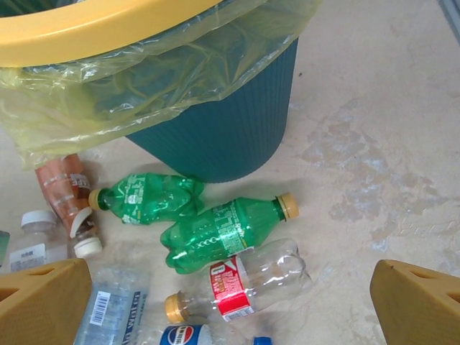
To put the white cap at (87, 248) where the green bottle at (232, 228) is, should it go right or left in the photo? right
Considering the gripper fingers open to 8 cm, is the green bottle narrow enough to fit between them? yep
